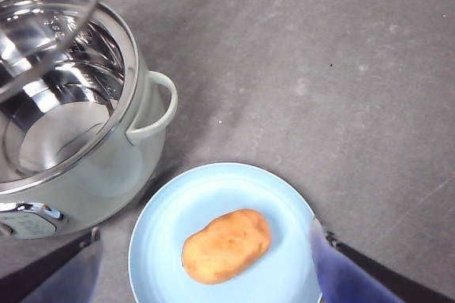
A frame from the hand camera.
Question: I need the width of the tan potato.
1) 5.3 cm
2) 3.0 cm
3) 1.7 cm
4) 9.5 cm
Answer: 1

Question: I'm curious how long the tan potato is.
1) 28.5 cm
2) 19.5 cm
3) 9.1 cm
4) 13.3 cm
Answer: 3

